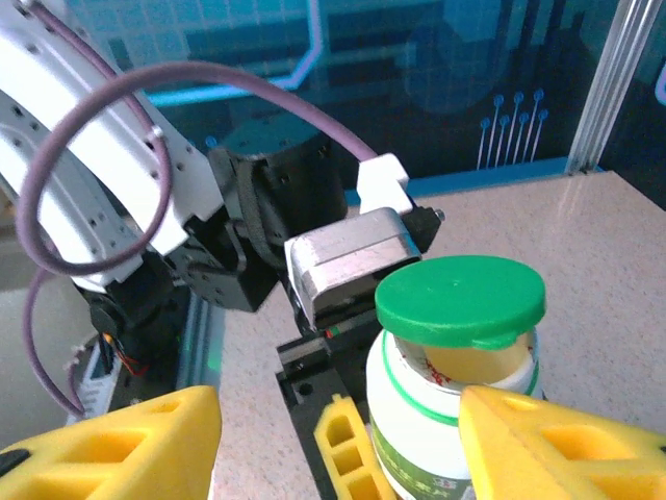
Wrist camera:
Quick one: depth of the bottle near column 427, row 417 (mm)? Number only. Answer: 99
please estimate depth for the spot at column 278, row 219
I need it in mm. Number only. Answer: 224
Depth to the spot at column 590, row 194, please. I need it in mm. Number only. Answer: 699
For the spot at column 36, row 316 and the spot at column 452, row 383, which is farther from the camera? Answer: spot at column 36, row 316
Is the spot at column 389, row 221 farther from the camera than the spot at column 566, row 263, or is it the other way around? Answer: spot at column 566, row 263
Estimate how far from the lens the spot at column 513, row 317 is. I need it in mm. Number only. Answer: 82
